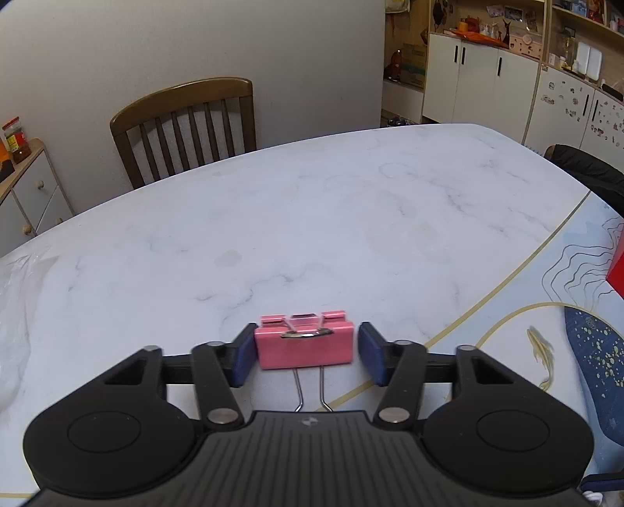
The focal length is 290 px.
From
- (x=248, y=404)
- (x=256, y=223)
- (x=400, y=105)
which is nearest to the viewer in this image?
(x=248, y=404)

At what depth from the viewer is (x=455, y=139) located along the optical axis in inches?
15.60

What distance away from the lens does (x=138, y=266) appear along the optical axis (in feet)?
0.69

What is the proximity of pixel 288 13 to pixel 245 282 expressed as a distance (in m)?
0.95

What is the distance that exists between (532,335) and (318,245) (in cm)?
17.6

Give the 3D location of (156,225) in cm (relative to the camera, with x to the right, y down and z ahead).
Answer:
(-14.5, -3.3, 24.8)

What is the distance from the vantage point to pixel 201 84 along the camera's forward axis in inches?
27.69

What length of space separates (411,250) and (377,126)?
113.5 cm

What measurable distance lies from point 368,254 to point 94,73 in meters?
0.89

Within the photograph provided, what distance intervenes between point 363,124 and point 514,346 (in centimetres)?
116.4

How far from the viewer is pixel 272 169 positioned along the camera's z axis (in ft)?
1.02

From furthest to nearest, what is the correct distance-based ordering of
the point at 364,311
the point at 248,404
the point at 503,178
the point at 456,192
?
1. the point at 503,178
2. the point at 456,192
3. the point at 364,311
4. the point at 248,404

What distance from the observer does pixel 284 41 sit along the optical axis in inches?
29.73

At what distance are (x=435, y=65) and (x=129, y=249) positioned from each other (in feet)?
8.24

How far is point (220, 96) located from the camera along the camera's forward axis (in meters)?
0.75

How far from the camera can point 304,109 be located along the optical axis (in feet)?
3.15

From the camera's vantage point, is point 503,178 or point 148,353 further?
point 503,178

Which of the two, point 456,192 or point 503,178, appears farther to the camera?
point 503,178

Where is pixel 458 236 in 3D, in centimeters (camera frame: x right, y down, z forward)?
(12.9, -2.1, 22.9)

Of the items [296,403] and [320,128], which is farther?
[320,128]

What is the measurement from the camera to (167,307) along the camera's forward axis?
18.3cm

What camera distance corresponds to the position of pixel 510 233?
0.758 feet

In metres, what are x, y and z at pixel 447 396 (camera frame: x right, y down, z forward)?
(0.074, 0.073, 0.132)
